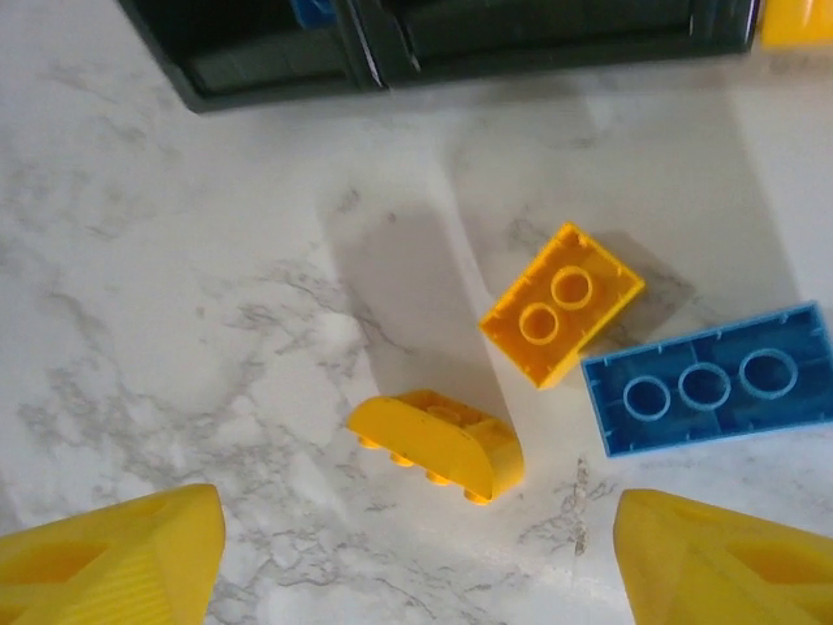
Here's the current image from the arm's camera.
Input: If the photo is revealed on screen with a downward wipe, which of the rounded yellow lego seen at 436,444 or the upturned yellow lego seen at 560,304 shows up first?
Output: the upturned yellow lego
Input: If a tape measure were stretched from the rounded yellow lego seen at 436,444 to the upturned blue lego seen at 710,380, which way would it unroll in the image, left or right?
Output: right
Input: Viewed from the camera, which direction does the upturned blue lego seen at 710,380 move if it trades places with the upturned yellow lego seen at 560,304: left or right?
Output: left
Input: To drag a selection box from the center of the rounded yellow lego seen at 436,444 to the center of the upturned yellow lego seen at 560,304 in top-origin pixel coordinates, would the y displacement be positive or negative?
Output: negative
